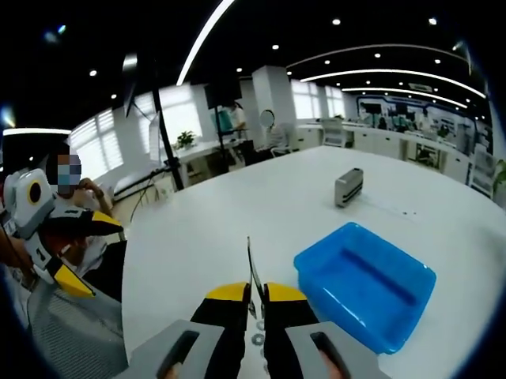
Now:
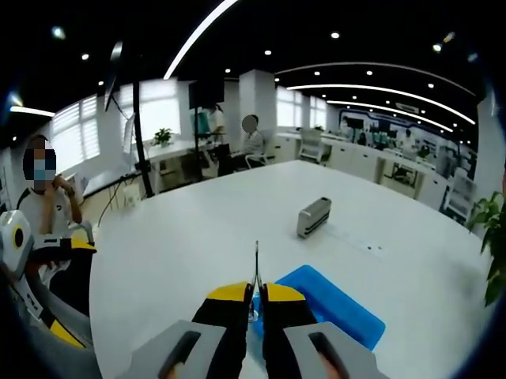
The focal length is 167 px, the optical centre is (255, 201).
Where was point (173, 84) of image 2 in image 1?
[187, 88]
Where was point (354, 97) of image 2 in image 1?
[368, 82]
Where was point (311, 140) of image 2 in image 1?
[333, 128]
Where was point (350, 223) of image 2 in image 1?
[383, 193]
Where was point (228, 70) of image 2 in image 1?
[239, 69]
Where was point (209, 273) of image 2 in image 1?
[251, 245]
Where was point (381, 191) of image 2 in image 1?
[408, 167]
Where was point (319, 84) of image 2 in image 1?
[331, 73]
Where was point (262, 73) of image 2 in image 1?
[274, 67]
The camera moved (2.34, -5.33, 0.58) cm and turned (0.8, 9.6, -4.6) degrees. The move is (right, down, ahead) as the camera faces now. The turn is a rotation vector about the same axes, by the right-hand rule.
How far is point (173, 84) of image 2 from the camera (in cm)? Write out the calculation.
Same point in image 1: (187, 88)
Lens distortion: too large to triangulate
Depth by eye ≈ 295.8 cm
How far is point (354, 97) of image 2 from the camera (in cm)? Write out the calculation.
Same point in image 1: (368, 82)
Lens distortion: too large to triangulate
Depth by eye ≈ 422.3 cm
